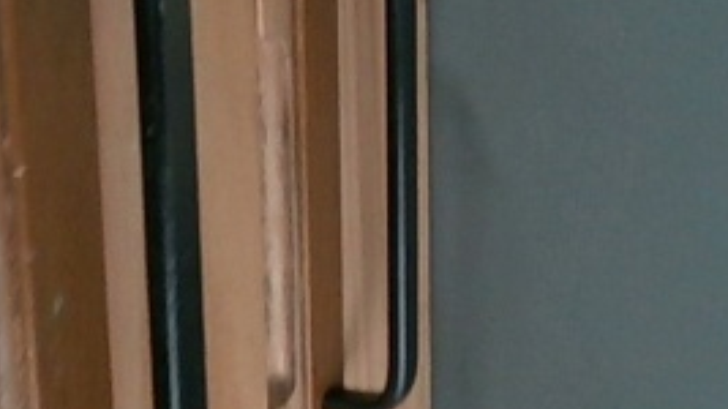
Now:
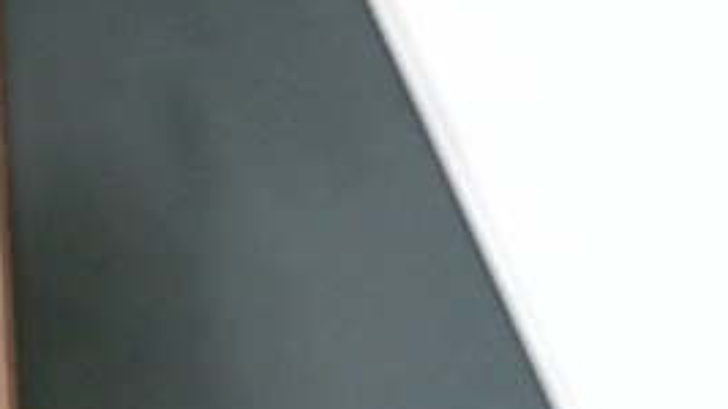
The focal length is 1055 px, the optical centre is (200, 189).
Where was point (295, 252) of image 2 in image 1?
[724, 112]
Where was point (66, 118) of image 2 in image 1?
out of view
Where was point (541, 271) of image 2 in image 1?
out of view
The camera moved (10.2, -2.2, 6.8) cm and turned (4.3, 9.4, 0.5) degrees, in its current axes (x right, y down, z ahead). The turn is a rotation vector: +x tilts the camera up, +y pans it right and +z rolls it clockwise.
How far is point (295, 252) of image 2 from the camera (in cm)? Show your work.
Same point in image 1: (724, 112)
Lens distortion: small
With the camera's turn undone = (724, 112) rotated by (-4.3, -9.4, -0.5) degrees = (521, 190)
Shift in x = 521 − 295 = 226 px
Pixels from centre = 521 − 200 = 321 px
Depth = (focal length × move right − pixels from centre × move ahead) ÷ shift = (1055 × 10.2 − 321 × 6.8) ÷ 226 = (10761 − 2182.8) ÷ 226 = 8578.2 ÷ 226 = 38.0 cm
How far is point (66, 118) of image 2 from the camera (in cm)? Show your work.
Same point in image 1: out of view, so can't triangulate
Estimated depth ≈ 39.9 cm
